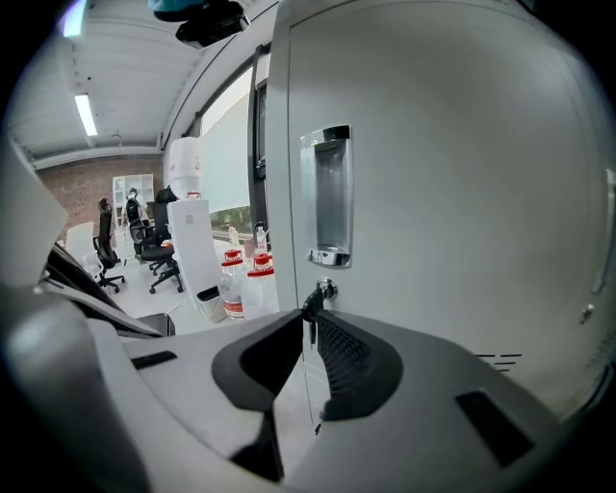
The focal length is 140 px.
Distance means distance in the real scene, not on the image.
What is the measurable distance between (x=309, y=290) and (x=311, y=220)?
0.070 meters

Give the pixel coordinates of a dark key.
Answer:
[312, 300]

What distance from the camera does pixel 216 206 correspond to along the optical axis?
1.743 m

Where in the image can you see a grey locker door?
(451, 192)

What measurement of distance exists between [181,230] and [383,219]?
3.923ft

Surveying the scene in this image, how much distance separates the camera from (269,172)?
0.438 feet

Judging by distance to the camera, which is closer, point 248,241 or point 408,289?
point 408,289

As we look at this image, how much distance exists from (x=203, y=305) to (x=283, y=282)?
3.263ft

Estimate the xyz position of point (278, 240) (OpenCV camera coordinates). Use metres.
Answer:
(-0.033, -0.002, 0.148)

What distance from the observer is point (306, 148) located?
4.20 inches

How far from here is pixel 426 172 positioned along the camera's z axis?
70mm

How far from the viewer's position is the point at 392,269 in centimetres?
9.5

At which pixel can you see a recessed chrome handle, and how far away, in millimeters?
[328, 197], 109 millimeters

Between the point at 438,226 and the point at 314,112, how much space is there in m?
0.126

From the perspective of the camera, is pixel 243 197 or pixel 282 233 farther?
pixel 243 197

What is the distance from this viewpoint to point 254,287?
56.7 centimetres

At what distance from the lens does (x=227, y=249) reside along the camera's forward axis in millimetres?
1340

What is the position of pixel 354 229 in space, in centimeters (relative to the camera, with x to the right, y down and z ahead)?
(3.2, -0.9, 10.4)

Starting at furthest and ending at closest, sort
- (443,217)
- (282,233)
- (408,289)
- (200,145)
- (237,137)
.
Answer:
1. (237,137)
2. (200,145)
3. (282,233)
4. (408,289)
5. (443,217)

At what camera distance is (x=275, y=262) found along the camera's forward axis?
0.159 m
